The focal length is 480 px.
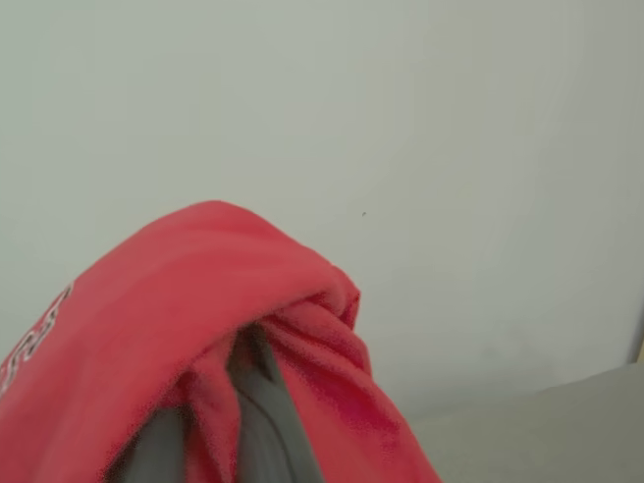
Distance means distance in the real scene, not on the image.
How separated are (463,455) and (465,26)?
559 mm

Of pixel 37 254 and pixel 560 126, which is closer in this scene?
pixel 37 254

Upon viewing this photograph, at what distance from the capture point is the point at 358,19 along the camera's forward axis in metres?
0.631

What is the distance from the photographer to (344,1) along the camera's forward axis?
24.19 inches

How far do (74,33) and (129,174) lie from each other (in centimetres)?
15.0

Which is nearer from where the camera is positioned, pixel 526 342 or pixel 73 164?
pixel 73 164

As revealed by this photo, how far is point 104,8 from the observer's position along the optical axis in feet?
1.538

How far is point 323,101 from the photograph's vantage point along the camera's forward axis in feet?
2.066

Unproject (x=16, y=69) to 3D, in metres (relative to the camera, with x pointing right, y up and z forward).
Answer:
(-0.300, 0.174, 0.434)

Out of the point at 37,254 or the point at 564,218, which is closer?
the point at 37,254

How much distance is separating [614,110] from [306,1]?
623mm

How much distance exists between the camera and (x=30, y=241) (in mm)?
471

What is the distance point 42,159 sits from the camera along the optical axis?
18.23 inches

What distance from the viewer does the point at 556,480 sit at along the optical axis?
16.71 inches

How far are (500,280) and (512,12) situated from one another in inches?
16.28

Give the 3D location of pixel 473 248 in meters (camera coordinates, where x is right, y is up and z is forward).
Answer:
(0.236, -0.013, 0.838)

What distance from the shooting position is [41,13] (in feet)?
1.435

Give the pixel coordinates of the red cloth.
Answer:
(182, 325)
